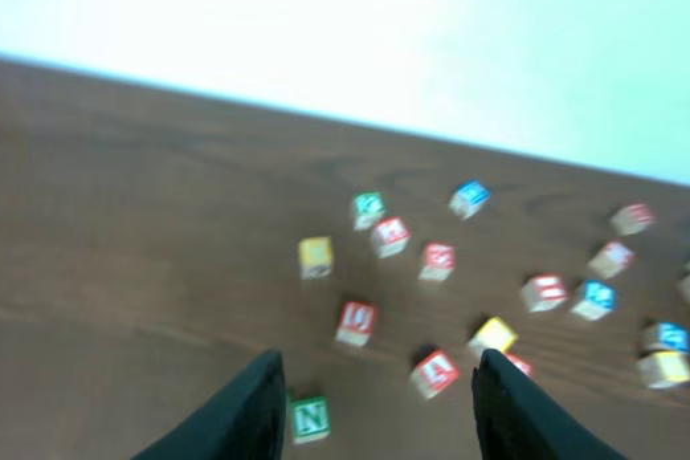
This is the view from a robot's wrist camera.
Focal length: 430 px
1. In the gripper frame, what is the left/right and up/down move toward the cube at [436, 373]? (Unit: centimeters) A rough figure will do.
right: 6 centimeters and down: 24 centimeters
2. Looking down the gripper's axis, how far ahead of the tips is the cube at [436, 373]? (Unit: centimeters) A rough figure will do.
24 centimeters
